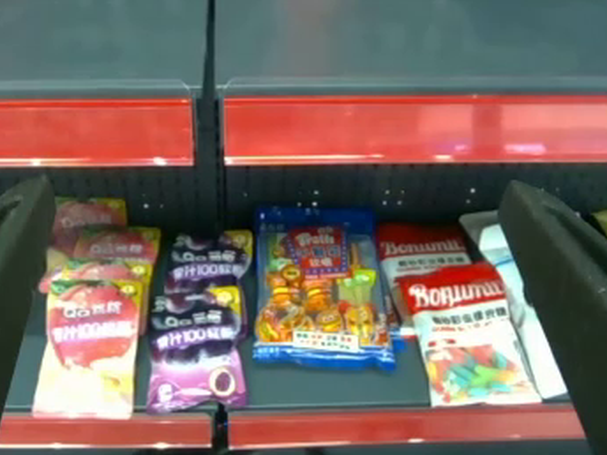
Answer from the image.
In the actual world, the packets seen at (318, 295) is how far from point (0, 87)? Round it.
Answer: 45 centimeters
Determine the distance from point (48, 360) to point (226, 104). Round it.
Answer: 44 centimeters
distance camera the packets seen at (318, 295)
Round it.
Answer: 69 centimeters
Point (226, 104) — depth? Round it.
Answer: 33 centimeters
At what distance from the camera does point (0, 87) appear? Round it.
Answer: 32 centimeters
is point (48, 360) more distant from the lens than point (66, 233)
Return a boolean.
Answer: false
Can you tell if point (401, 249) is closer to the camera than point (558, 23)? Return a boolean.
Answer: false
